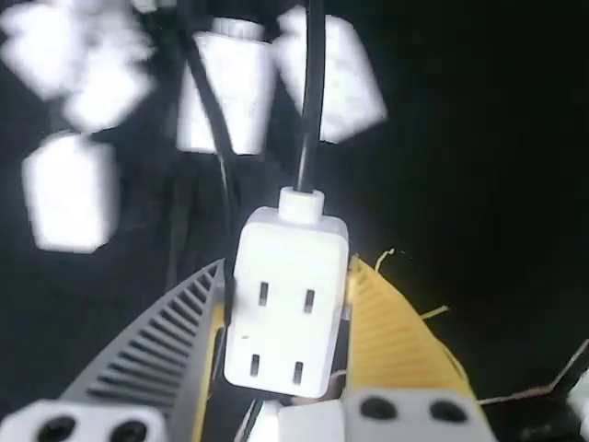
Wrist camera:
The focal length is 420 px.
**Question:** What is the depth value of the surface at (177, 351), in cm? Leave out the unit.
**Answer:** 9.2

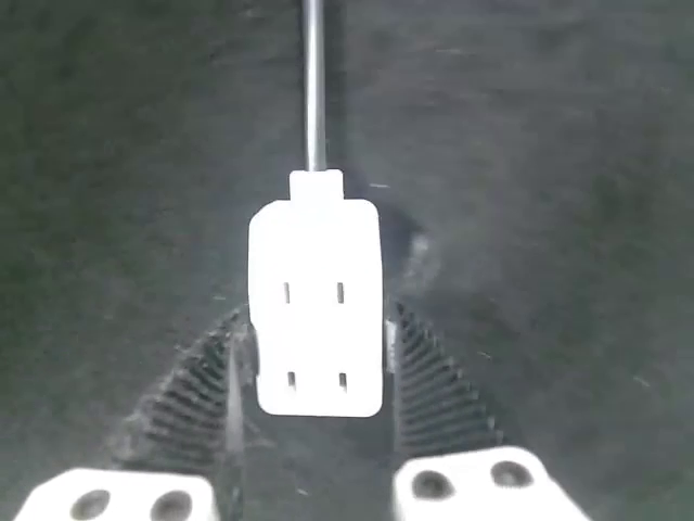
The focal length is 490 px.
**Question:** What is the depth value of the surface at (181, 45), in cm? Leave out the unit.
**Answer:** 11.3

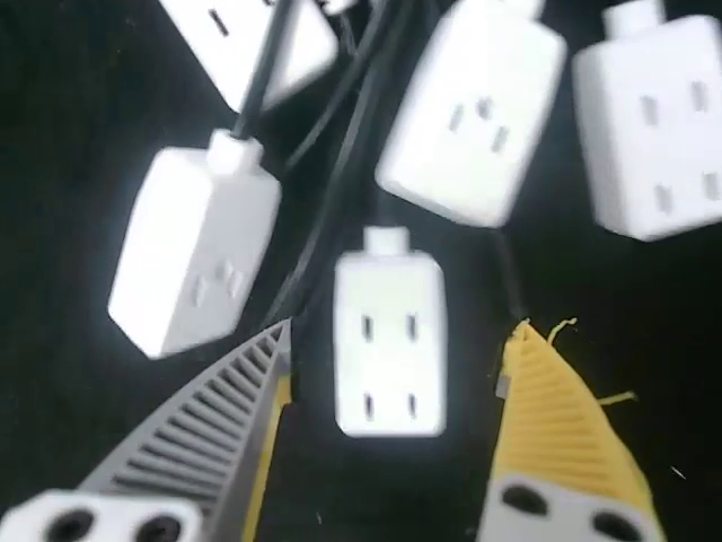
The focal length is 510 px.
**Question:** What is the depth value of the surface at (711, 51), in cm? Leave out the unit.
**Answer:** 12.1

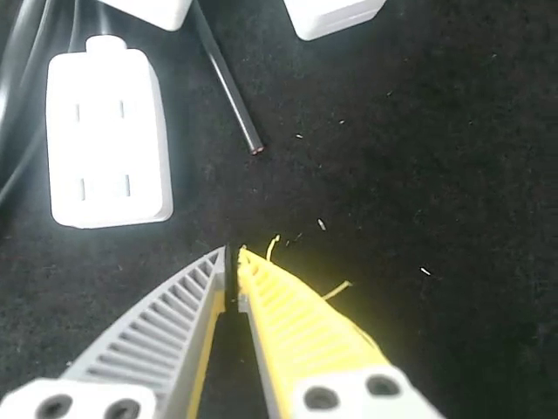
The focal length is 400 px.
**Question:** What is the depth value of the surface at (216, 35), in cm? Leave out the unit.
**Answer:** 13.8

